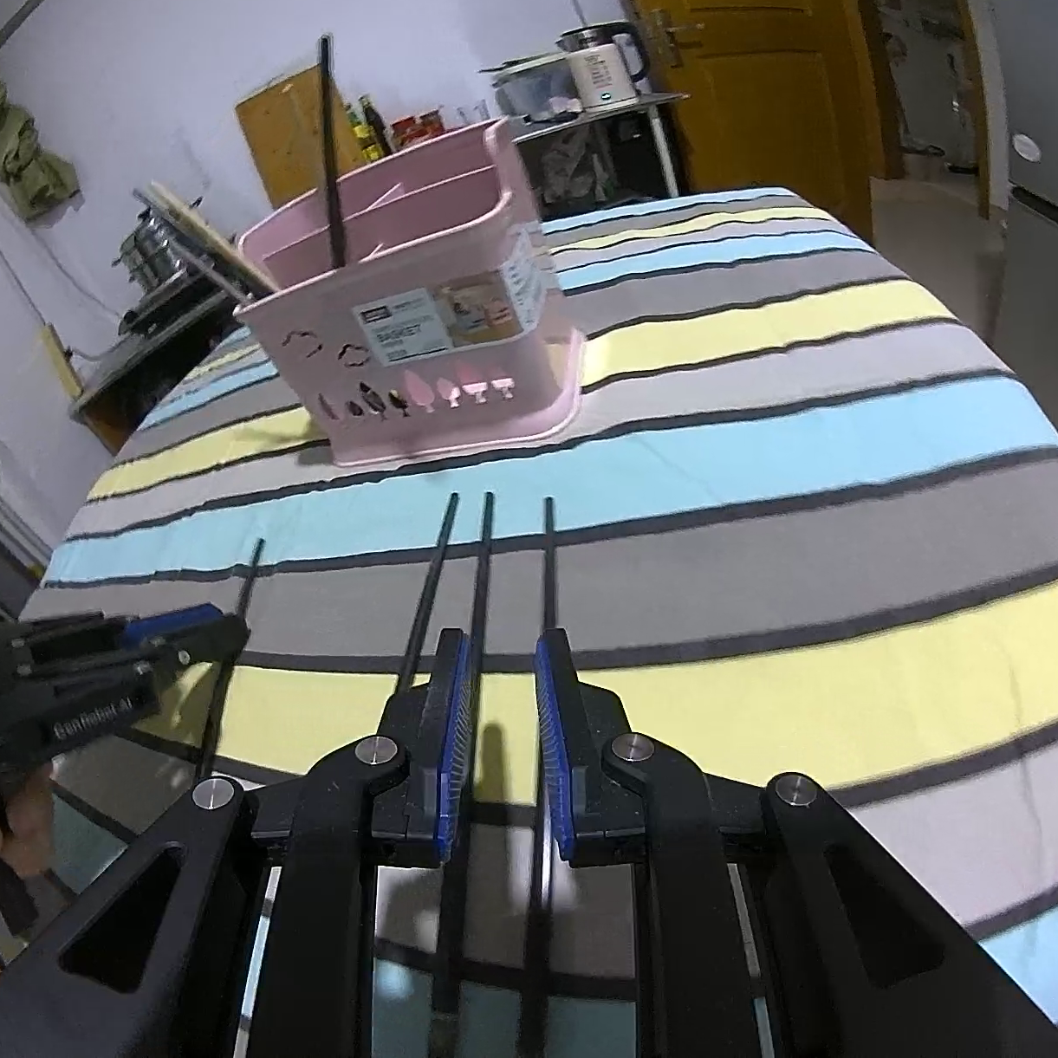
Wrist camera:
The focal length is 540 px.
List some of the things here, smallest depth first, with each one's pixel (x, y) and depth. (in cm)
black chopstick: [409, 667], 19.0 cm
pink plastic basket: [440, 330], 22.3 cm
metal pot: [147, 256], 107.8 cm
wooden cutting board: [279, 123], 117.1 cm

